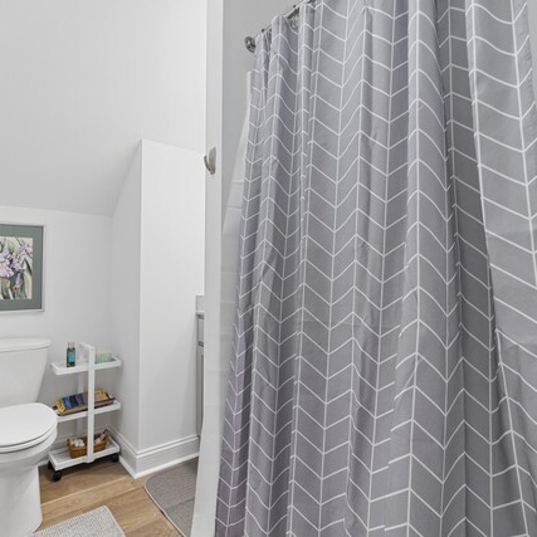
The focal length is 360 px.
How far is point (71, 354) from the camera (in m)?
2.15
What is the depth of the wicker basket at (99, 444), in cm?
214.6
